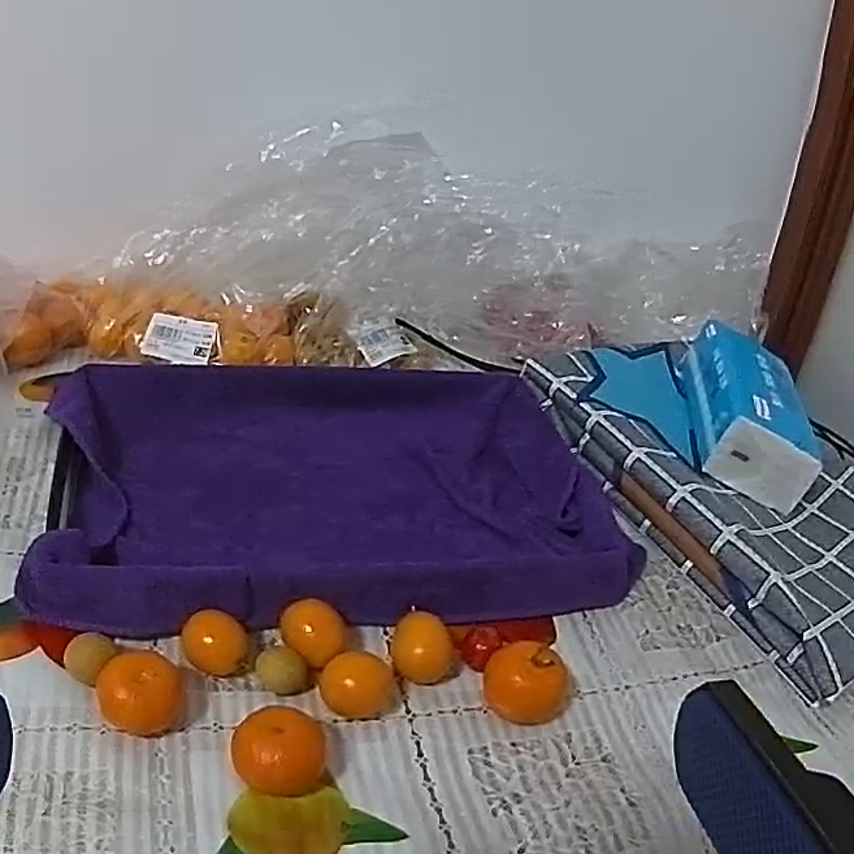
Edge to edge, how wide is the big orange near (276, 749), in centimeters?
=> 4.1cm
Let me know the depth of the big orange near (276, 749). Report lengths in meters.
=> 0.323m
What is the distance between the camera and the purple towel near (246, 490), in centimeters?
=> 49.8cm
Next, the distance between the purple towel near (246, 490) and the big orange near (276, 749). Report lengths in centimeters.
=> 20.6cm
